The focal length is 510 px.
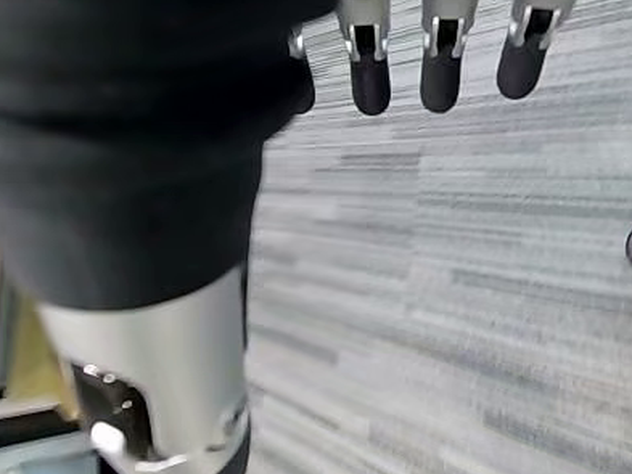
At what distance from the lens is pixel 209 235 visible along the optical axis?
6.3 cm

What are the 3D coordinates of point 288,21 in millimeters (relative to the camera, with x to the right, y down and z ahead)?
(-3, -28, 64)

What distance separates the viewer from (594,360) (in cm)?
60.0

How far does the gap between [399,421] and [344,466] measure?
153mm

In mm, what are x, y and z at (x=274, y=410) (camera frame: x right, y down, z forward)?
(-82, 347, 1039)

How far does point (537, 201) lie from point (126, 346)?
2.206 ft

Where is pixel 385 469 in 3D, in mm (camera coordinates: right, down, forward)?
(112, 373, 827)

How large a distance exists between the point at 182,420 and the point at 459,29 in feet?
0.399

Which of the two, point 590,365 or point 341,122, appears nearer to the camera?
point 590,365

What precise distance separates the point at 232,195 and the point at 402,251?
30.27 inches

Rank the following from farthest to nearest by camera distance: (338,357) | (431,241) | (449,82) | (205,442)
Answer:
(338,357)
(431,241)
(449,82)
(205,442)

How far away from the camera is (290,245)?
1031mm

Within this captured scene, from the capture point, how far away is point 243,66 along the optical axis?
0.060 metres

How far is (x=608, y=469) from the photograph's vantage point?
58.4 cm

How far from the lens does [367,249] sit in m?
0.877

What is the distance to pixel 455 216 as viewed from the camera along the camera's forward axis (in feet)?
2.457

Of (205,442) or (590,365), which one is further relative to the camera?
(590,365)

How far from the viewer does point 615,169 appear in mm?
587

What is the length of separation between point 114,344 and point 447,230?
726 mm

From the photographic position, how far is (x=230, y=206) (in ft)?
0.216

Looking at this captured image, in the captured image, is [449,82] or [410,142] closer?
[449,82]

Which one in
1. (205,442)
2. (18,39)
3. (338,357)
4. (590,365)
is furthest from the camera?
(338,357)
